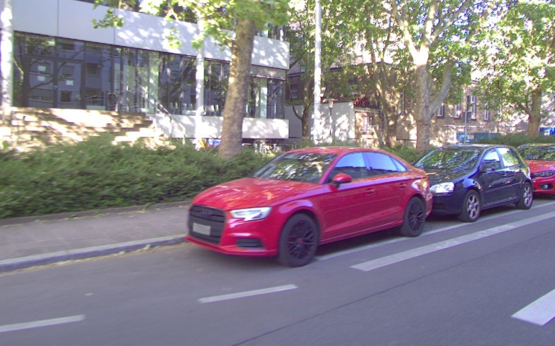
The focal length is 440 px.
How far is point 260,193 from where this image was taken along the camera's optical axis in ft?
17.7

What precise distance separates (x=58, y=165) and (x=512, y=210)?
9.45 m

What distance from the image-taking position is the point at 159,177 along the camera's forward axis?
28.8 ft

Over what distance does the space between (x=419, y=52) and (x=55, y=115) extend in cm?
1312

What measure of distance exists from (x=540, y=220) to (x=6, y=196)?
9.48 meters

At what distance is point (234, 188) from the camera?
5.75m

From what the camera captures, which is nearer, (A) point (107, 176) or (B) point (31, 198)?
(B) point (31, 198)

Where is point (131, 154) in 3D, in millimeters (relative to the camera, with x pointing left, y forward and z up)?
(3116, 9395, 378)

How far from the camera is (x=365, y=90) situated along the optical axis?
39.5 metres

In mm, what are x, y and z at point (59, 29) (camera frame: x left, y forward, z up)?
(9545, 18709, 6054)

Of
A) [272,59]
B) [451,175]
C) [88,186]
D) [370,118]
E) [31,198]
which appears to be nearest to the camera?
[31,198]

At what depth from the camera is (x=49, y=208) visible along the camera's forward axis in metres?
7.33

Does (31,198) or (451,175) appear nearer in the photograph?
(31,198)

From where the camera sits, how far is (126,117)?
653 inches

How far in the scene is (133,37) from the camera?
2085 cm

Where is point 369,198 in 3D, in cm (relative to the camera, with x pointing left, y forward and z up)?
(-129, 632, -34)

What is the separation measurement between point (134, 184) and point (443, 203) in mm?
5861

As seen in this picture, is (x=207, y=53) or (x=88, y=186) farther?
(x=207, y=53)

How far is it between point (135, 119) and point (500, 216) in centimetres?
1267

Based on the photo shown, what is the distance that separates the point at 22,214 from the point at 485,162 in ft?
28.1

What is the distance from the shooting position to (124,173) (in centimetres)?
865

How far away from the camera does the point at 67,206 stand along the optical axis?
760cm

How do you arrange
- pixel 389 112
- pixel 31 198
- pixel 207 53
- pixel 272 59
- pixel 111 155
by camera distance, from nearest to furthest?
pixel 31 198, pixel 111 155, pixel 207 53, pixel 272 59, pixel 389 112
